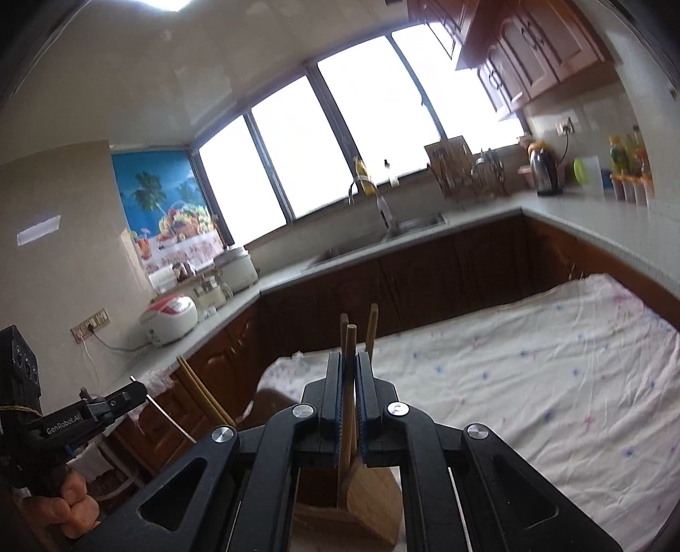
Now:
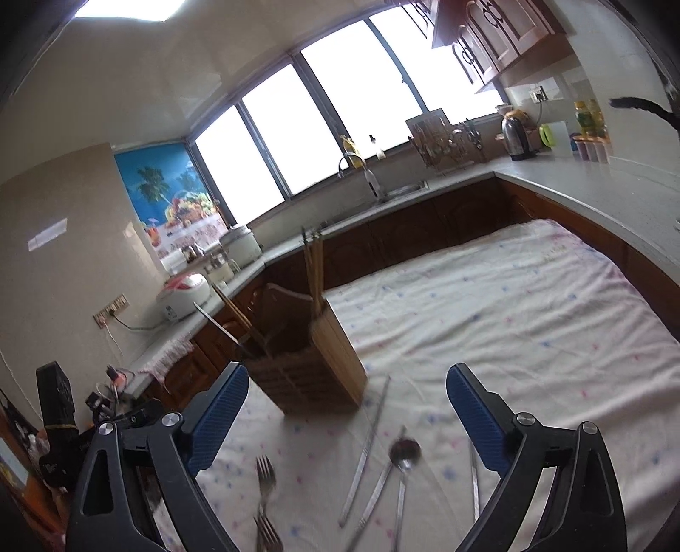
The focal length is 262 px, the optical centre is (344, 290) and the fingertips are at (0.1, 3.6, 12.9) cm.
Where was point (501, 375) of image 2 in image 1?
[583, 501]
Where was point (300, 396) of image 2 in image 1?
[311, 531]
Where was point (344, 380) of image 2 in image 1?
[380, 526]
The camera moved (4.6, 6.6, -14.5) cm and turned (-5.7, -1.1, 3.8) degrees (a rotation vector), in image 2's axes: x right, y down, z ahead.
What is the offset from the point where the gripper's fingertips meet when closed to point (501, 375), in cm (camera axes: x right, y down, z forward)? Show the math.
In image 1: (583, 501)
Lens distortion: too large to triangulate
Depth ~ 25.1 cm
Right of the camera ~ 18.1 cm
Down from the camera ~ 9.8 cm
From the fingertips = (right, down, depth) - fingertips = (18.1, 9.8, 25.1) - (0.1, 3.6, 12.9) = (18.0, 6.2, 12.2) cm
Between the fingers? no
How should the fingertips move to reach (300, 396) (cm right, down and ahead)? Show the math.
In image 1: (311, 531)
Lens distortion: too large to triangulate
Depth ~ 33.9 cm
Right of the camera ~ -6.2 cm
Down from the camera ~ 14.7 cm
From the fingertips = (right, down, depth) - fingertips = (-6.2, 14.7, 33.9) - (0.1, 3.6, 12.9) = (-6.3, 11.1, 21.0) cm
Between the fingers? no
